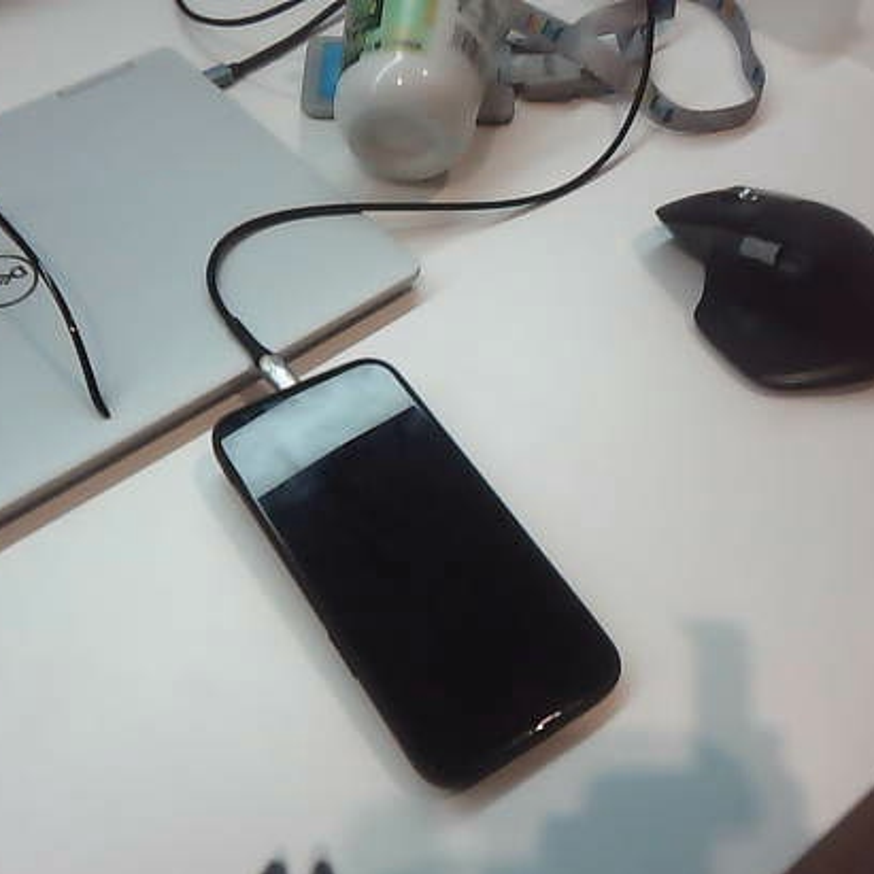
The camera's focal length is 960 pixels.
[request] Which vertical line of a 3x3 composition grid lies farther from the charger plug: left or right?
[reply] right
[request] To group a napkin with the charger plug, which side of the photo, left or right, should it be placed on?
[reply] left
